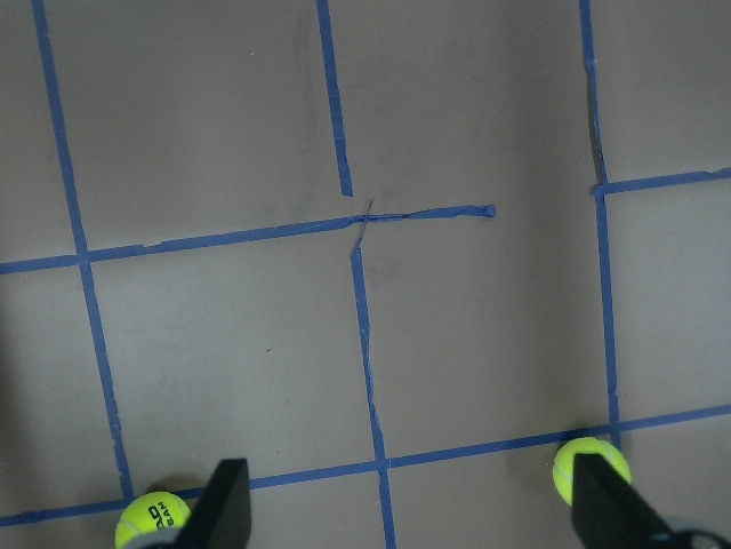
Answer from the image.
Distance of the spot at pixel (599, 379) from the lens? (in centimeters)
Approx. 52.5 cm
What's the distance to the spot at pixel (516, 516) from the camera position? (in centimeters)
Approx. 53.6 cm
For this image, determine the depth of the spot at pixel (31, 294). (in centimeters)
Approx. 47.9 cm
